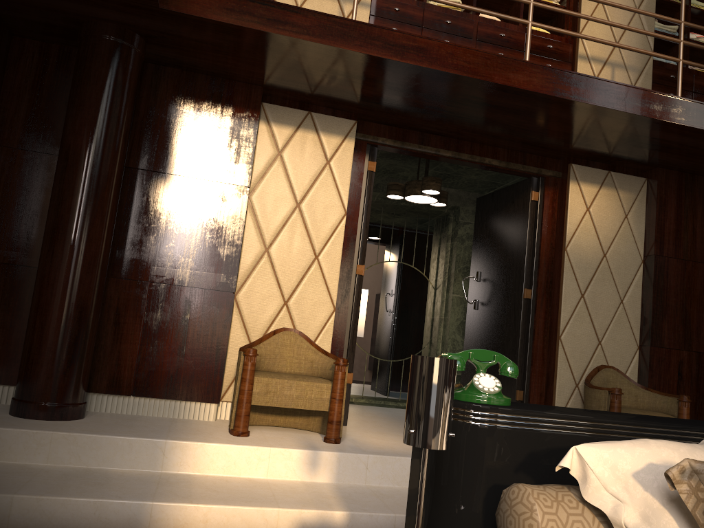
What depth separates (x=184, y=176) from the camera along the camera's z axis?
11.2ft

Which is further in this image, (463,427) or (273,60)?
(273,60)

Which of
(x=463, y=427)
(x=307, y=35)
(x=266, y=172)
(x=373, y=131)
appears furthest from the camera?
(x=373, y=131)

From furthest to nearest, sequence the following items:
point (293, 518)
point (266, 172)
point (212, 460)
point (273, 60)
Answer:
point (266, 172) > point (273, 60) > point (212, 460) > point (293, 518)

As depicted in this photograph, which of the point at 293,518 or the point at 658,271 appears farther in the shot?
the point at 658,271

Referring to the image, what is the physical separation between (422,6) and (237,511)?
331 cm

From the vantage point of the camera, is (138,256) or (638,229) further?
(638,229)

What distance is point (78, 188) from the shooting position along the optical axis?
2903 mm

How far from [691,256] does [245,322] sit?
9.91ft

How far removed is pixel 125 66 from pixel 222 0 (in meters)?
0.60

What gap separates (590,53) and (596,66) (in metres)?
0.10

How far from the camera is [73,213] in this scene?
289 centimetres

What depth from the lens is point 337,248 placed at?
144 inches

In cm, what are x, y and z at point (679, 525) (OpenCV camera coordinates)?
(60, 48, 112)

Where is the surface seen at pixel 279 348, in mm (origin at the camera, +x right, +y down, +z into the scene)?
(-401, 470, 3374)

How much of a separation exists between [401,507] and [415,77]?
6.95 feet

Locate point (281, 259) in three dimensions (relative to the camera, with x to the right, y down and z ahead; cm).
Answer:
(-41, -3, 357)

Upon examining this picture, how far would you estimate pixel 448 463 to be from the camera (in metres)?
1.42

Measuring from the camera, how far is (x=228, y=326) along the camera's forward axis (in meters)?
3.37

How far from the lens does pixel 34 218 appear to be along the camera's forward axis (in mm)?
3191

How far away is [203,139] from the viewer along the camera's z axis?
11.3 feet

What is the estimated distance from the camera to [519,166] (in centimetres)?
414

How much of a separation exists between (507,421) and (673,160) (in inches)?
130
